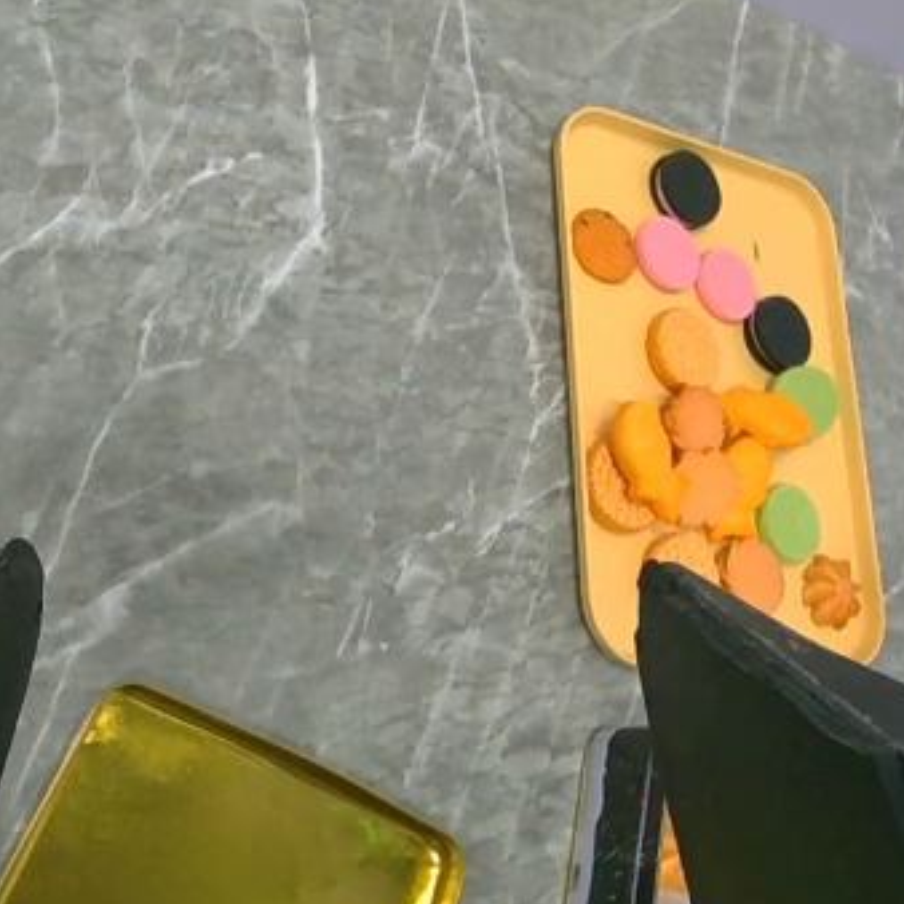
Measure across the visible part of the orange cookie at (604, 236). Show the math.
Physical span ≈ 3.9 cm
Edge pixels: (604, 212), (604, 282)
Span in pixels = 282 − 212 = 70 px
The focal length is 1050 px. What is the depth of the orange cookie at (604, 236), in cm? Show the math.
Distance = focal length × physical span ÷ span in pixels = 1050 × 3.9 ÷ 70 = 58.5 cm
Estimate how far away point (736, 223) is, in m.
0.64
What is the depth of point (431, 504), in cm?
48.7
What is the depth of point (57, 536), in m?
0.40
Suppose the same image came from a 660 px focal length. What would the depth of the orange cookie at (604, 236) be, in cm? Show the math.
Distance = focal length × physical span ÷ span in pixels = 660 × 3.9 ÷ 70 = 36.8 cm
